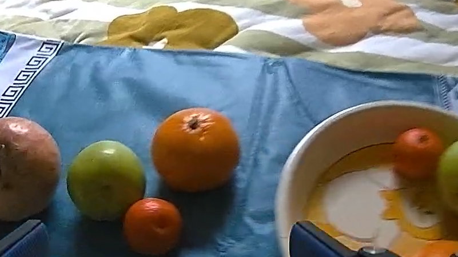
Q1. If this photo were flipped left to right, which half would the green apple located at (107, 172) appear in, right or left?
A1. right

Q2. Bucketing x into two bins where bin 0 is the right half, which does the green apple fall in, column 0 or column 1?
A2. column 1

